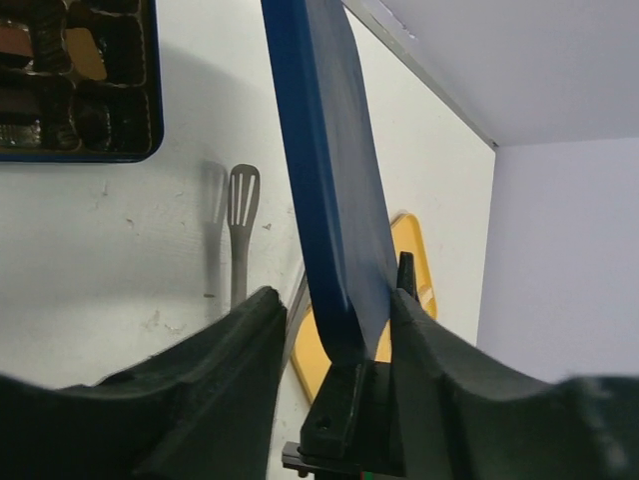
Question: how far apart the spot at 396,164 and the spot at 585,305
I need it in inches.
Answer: My estimate is 20.5 inches.

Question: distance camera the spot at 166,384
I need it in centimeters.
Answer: The camera is 6.9 centimeters from the spot at 166,384.

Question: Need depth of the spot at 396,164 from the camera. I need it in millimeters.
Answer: The camera is 628 millimeters from the spot at 396,164.

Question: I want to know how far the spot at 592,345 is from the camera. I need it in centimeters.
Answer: I'd say 80.4 centimeters.

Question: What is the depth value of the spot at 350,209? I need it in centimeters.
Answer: The camera is 13.3 centimeters from the spot at 350,209.

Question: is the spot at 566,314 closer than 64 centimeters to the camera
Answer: no

